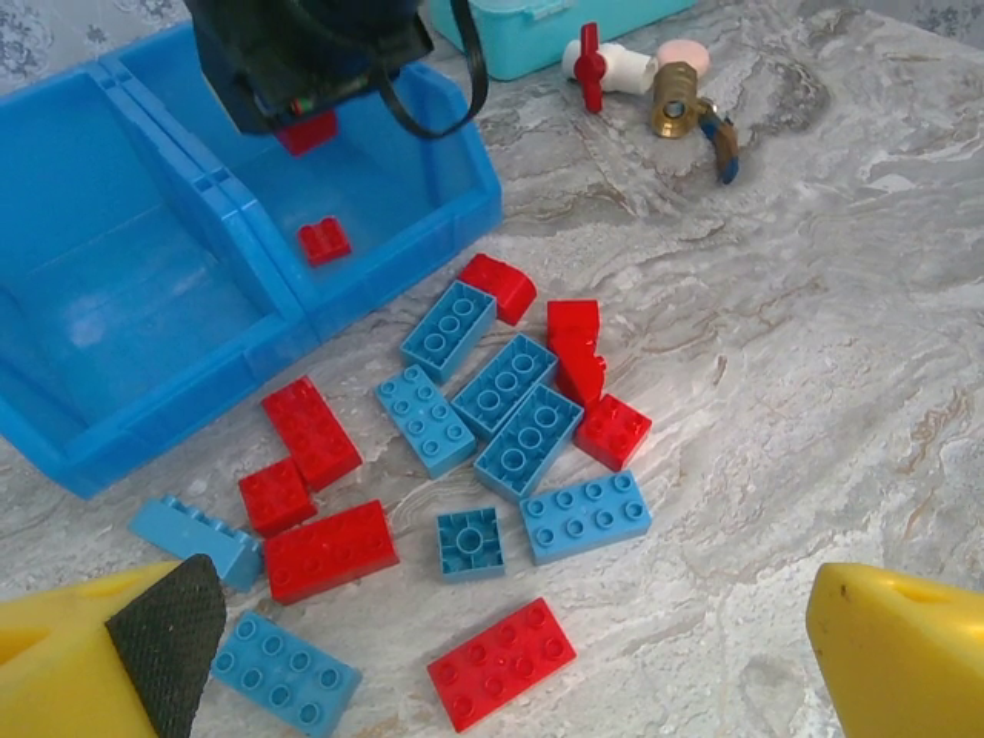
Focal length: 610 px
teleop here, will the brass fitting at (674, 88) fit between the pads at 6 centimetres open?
yes
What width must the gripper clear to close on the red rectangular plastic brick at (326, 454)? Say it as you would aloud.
three centimetres
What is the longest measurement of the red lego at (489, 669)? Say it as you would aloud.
six centimetres
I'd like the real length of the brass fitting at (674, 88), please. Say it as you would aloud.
six centimetres
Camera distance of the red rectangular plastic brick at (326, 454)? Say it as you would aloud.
thirty-four centimetres
